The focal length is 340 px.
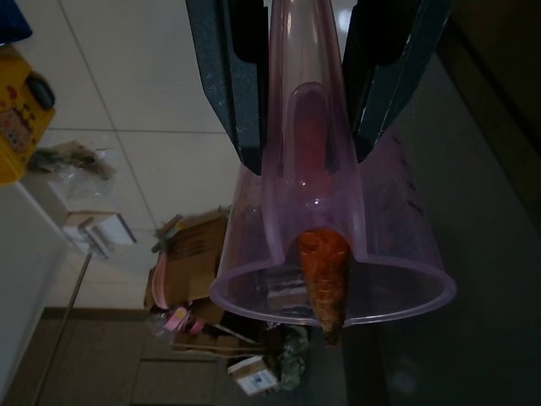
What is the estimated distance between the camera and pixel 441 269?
102 millimetres

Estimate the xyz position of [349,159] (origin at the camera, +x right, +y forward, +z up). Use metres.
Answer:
(0.018, 0.080, 0.012)

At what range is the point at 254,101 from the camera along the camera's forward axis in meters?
0.071

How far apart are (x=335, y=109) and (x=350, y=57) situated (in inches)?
0.49

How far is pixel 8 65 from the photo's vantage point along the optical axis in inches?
30.27

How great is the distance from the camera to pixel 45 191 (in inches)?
42.31

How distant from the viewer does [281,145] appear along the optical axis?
0.281ft

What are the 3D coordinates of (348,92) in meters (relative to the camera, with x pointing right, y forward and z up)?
(0.018, 0.082, 0.028)

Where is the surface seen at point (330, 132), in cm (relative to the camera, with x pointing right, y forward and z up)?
(1.4, 8.3, 1.9)

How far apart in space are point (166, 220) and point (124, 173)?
25.7 cm

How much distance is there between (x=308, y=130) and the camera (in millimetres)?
84

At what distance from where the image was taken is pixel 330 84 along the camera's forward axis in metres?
0.087

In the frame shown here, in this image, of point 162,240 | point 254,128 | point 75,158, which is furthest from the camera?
point 162,240

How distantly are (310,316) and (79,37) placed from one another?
34.57 inches

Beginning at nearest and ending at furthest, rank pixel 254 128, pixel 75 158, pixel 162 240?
pixel 254 128 → pixel 75 158 → pixel 162 240

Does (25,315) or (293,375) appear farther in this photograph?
(293,375)

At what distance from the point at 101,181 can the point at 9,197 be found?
0.244 m

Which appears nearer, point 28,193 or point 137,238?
point 28,193

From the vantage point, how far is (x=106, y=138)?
0.955 m

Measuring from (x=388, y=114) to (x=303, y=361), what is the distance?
1498 millimetres

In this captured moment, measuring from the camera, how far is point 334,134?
0.083m

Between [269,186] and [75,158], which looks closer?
[269,186]
